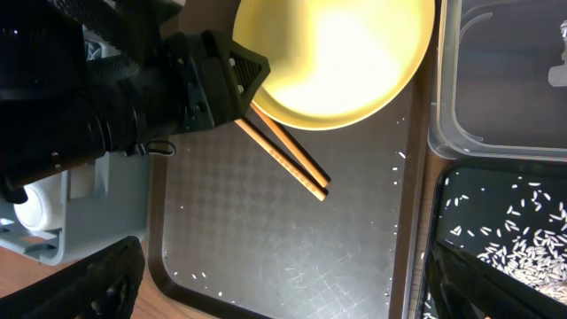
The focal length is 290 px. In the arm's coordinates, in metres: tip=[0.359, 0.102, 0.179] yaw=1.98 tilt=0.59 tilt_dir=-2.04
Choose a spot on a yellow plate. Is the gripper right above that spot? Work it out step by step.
Yellow plate: at (343, 47)
Going straight down, the gripper lands at: (361, 198)
Error right in the image ~ -0.016 m
Error up in the image ~ 0.142 m
Image right, in the arm's axes = (cos(yaw), sin(yaw)) = (cos(1.98), sin(1.98)) = (-0.398, 0.917)
Image up, in the arm's axes = (-sin(yaw), cos(yaw)) = (-0.917, -0.398)
Move = error right * image right + error up * image up = -0.016 * (-0.398, 0.917) + 0.142 * (-0.917, -0.398) = (-0.124, -0.071) m
New position = tip + move = (0.359, 0.102) + (-0.124, -0.071) = (0.235, 0.031) m
Distance to move = sqrt((-0.124)**2 + (-0.071)**2) = 0.143 m
Lined up (within 0.02 m)? 0.143 >= 0.02, so no
